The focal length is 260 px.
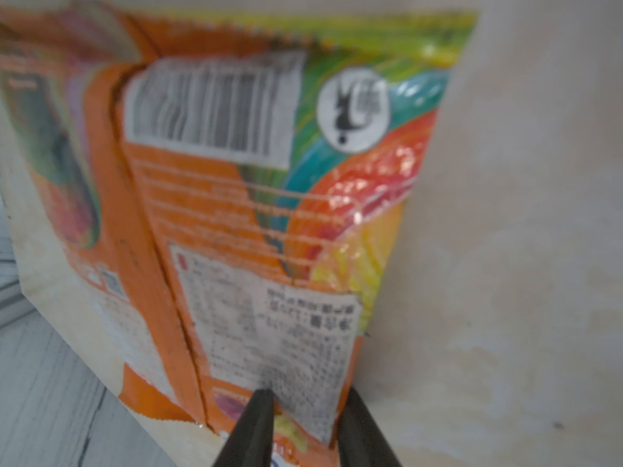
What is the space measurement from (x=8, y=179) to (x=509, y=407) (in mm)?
229

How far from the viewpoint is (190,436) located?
17.7 cm

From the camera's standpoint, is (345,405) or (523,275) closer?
(523,275)

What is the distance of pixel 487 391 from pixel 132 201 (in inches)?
3.88

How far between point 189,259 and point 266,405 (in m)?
0.050

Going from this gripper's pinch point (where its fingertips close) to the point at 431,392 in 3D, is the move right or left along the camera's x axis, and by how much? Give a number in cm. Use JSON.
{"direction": "right", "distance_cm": 3.7}

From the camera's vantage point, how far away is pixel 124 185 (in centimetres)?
6.3

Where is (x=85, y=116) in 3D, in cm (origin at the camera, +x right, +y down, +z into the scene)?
(-5.3, -2.5, 5.9)

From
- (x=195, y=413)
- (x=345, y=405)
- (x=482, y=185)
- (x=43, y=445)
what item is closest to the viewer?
(x=482, y=185)

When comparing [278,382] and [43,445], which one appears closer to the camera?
[278,382]

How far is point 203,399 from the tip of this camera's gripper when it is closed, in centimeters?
4.4

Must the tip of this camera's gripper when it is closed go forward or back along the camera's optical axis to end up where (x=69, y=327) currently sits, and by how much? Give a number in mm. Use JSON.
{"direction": "forward", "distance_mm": 104}

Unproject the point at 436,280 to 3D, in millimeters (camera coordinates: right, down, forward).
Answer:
(27, 10, 58)

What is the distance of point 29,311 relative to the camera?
257 mm

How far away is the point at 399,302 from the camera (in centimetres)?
6.4

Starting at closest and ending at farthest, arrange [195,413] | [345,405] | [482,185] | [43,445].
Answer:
[482,185] → [345,405] → [195,413] → [43,445]

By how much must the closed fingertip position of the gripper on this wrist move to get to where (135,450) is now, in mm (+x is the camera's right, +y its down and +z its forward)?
(-189, 168, 172)

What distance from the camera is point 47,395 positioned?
24.7 centimetres

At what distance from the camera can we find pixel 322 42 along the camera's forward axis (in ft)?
0.162

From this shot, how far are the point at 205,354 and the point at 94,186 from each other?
0.059m

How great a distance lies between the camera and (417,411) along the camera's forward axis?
0.241ft

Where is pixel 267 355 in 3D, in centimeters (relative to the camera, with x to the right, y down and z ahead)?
(-1.3, 3.4, 7.4)

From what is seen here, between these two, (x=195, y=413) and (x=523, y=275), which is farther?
(x=195, y=413)

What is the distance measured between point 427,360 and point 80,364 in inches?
14.69

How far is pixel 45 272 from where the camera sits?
166mm

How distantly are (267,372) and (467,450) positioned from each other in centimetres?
6.0

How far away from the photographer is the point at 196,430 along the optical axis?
0.166m
